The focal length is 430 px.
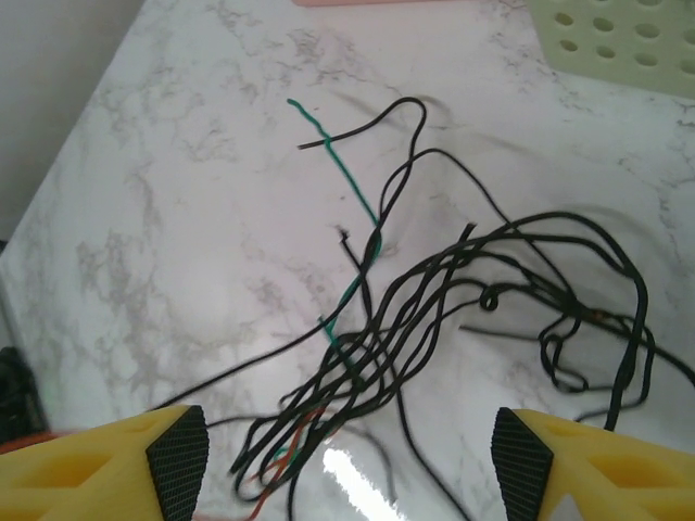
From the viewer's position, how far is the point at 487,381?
179 millimetres

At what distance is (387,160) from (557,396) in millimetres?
144

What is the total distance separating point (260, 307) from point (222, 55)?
235 millimetres

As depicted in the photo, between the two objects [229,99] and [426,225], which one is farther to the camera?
[229,99]

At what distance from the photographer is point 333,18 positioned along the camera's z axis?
296 millimetres

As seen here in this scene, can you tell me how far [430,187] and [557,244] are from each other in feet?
0.224

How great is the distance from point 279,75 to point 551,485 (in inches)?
12.18

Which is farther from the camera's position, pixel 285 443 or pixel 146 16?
pixel 146 16

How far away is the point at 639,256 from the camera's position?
0.161 m

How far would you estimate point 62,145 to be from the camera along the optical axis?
54.9 centimetres

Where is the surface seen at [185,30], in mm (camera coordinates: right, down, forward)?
(-158, -226, 412)

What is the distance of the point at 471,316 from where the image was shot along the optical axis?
0.621 feet

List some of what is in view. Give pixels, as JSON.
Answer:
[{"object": "cables", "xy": [375, 353]}]

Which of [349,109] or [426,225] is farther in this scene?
[349,109]

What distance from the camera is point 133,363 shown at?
0.315 meters

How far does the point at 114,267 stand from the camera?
366 millimetres

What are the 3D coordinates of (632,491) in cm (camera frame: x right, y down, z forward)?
(4.0, 3.2, 6.0)

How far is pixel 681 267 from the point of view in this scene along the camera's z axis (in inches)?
6.03
